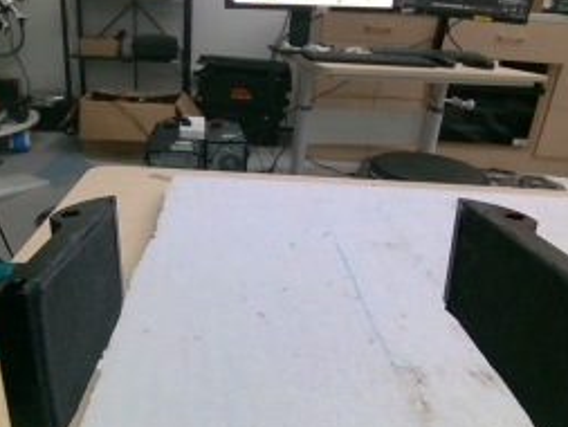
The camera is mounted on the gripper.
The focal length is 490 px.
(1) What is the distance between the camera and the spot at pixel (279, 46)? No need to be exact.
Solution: Roughly 178cm from the viewpoint.
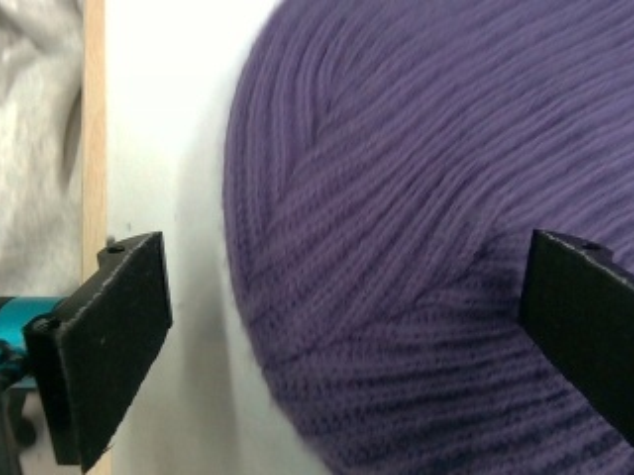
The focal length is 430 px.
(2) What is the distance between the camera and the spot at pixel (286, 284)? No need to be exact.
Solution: Roughly 13cm from the viewpoint.
